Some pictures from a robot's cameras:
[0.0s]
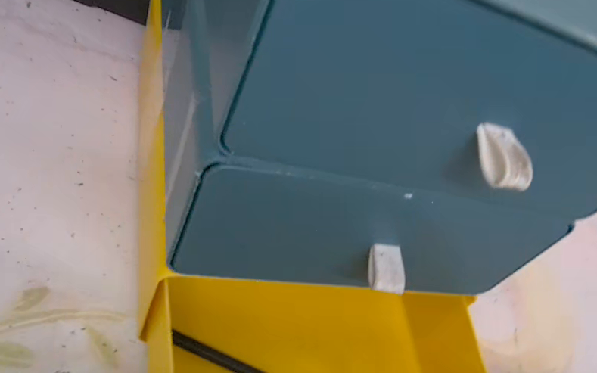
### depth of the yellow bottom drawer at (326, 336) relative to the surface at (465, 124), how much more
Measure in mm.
143mm

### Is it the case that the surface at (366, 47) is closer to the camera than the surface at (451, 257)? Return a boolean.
true

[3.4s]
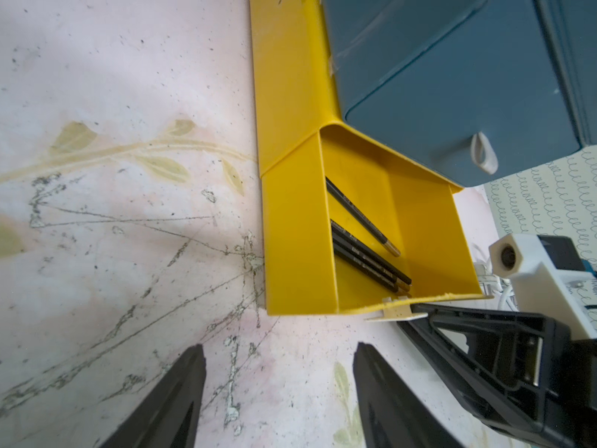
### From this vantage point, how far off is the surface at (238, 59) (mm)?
206mm

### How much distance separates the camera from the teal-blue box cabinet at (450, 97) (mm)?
124mm

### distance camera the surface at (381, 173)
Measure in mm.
298mm

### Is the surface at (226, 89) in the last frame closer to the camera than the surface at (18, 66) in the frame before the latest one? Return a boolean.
true

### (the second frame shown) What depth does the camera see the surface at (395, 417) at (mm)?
68mm

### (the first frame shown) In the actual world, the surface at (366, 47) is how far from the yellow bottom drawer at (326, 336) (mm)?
213mm

